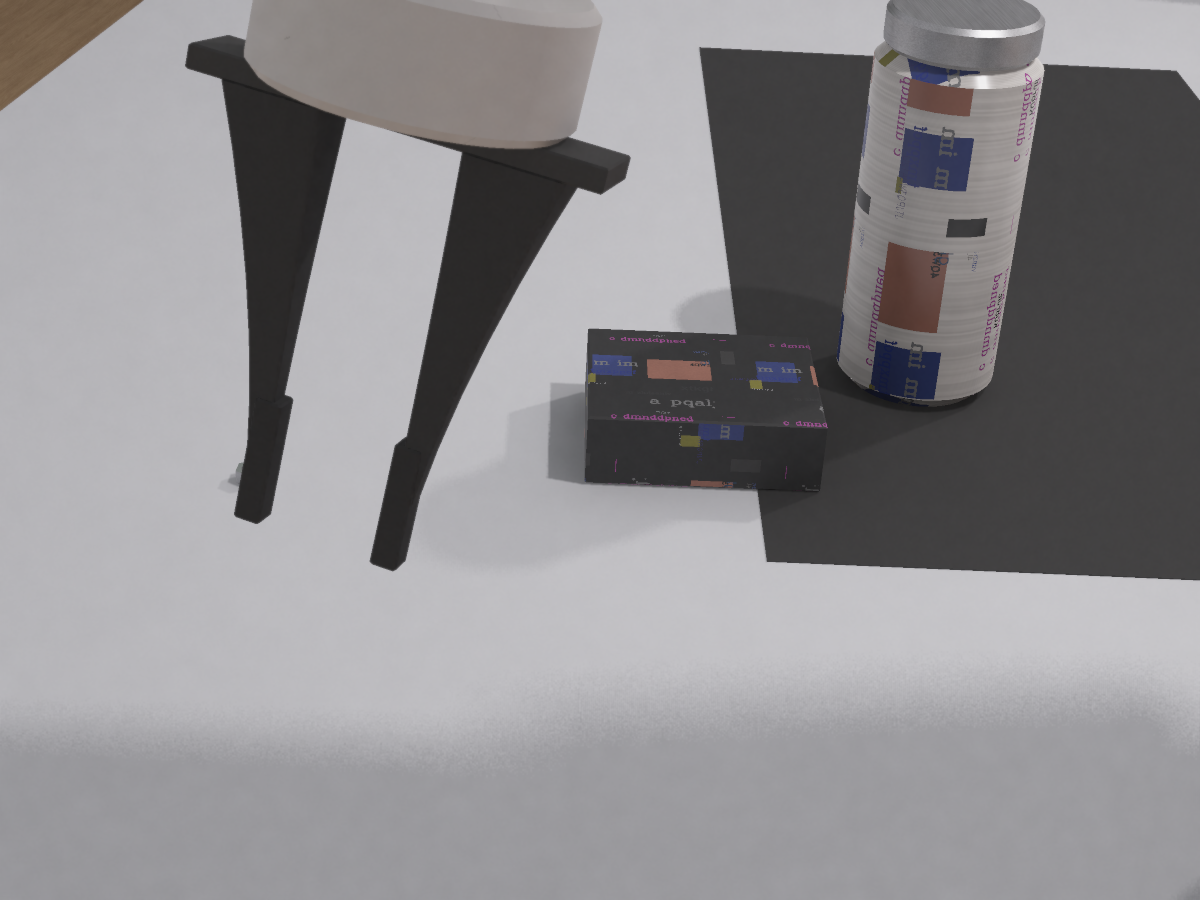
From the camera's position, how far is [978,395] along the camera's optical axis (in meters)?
0.77

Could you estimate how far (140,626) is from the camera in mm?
606

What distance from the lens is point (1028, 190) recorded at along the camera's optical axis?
0.96 meters

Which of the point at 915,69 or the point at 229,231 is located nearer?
the point at 915,69

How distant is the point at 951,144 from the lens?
699 mm

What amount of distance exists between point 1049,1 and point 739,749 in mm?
827

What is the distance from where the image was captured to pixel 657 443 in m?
0.69

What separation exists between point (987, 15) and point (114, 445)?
35.3 centimetres

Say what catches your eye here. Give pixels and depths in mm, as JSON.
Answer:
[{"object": "box", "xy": [702, 411], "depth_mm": 689}]

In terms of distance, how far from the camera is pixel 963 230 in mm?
716

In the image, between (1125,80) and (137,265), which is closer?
(137,265)

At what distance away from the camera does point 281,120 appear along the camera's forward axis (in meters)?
0.43

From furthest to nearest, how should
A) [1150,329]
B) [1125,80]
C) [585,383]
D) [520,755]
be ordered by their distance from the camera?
1. [1125,80]
2. [1150,329]
3. [585,383]
4. [520,755]

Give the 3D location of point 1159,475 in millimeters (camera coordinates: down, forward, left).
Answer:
(10, 721, -209)

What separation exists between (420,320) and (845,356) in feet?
0.58

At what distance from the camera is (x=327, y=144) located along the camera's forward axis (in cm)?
43.5

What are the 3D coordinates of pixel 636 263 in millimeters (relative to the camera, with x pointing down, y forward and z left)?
(-84, 866, -16)

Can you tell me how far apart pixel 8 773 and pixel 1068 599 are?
34.2cm
